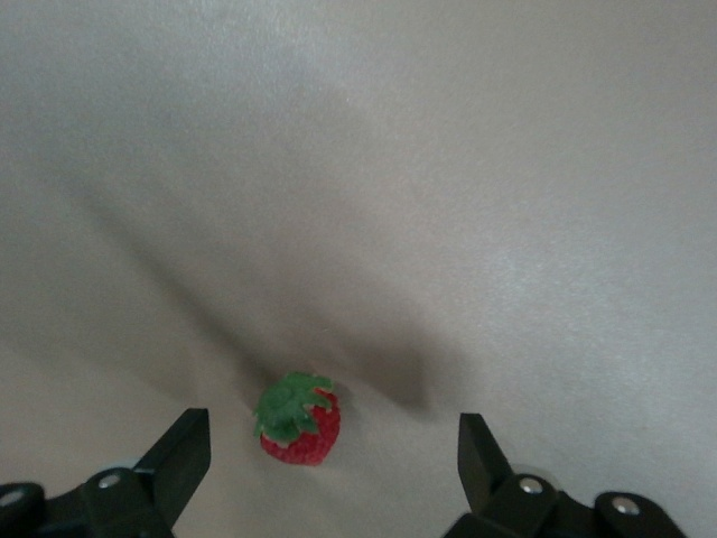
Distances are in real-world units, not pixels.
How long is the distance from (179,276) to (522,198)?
12.7 centimetres

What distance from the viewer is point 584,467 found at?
0.166 meters

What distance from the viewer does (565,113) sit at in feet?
0.488

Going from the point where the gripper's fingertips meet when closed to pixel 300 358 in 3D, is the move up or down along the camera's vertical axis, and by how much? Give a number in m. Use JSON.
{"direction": "up", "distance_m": 0.031}

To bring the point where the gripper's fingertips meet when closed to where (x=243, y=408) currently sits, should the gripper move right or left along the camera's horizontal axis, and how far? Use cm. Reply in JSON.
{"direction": "left", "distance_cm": 3.5}

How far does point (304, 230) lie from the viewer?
156mm

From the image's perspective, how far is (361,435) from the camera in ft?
0.545

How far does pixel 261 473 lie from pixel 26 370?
0.327 feet

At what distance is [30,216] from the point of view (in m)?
0.159

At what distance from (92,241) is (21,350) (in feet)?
0.172

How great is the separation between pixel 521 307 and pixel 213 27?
0.147 meters

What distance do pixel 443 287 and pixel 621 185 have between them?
0.072 meters

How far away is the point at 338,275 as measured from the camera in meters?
0.158

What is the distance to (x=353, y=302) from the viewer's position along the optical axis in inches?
6.27

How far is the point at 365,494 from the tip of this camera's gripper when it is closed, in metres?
0.028

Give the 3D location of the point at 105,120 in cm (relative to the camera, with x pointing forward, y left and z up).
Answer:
(15.3, 9.1, 5.5)

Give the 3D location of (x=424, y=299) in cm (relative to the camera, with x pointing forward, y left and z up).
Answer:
(15.9, -2.3, -0.9)

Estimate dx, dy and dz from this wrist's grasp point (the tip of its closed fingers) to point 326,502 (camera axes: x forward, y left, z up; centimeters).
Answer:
(0.6, 0.4, -2.8)

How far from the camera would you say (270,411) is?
14.2cm

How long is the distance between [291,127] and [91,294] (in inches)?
3.85

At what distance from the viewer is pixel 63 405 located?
0.168 m

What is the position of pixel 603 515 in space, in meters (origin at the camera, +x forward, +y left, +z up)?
(0.095, -0.053, -0.053)
